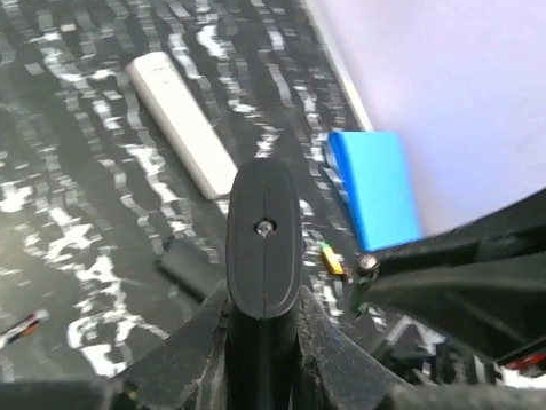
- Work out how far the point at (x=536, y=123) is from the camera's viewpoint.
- 686 millimeters
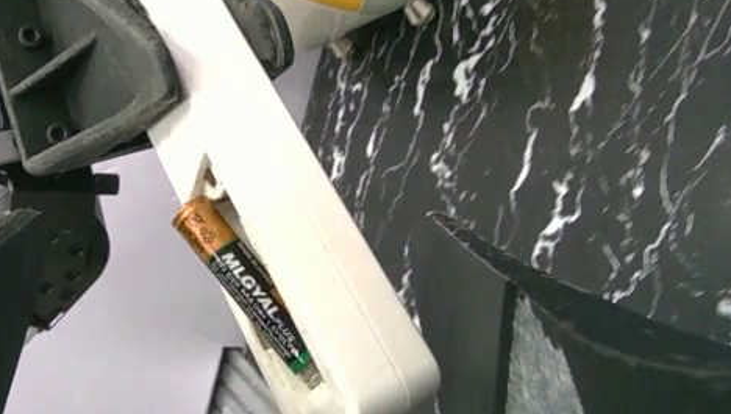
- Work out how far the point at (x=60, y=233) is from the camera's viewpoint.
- 282 millimeters
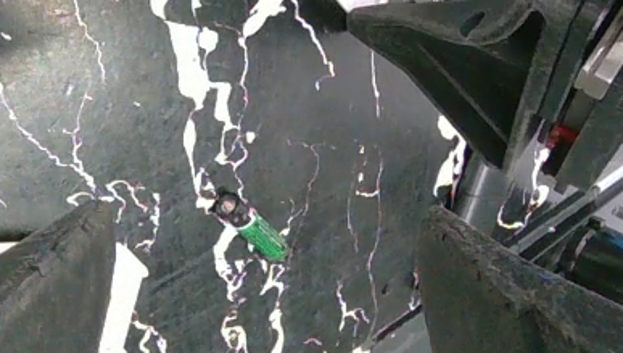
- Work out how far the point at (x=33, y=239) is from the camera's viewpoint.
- 121 millimeters
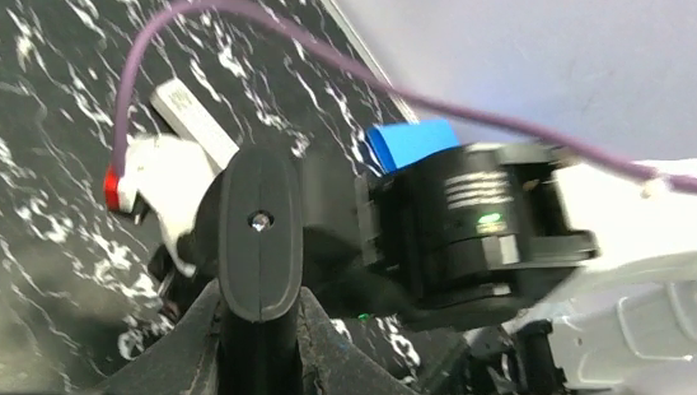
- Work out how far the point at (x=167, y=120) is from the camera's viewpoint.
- 538 millimeters
